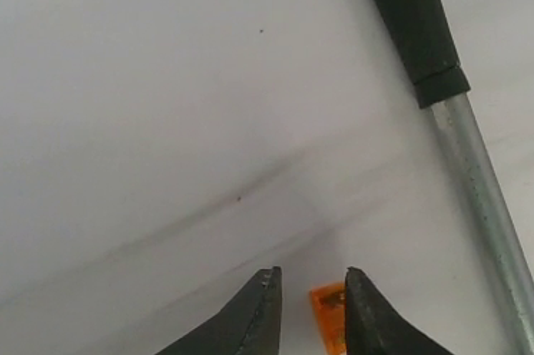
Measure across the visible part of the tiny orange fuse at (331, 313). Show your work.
True size ~ 1.8 cm
Edges: (325, 287), (342, 352)
Size in the image = sqrt((342 - 325)**2 + (352 - 287)**2) = 67 px
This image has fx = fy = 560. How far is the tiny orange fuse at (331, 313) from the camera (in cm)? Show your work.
Depth = focal length * true size / size in the image = 560 * 1.8 / 67 = 15.0 cm
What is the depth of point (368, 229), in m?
0.157
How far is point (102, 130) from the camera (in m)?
0.141
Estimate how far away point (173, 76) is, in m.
0.146
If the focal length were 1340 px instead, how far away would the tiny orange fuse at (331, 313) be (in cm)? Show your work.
Depth = focal length * true size / size in the image = 1340 * 1.8 / 67 = 36.0 cm
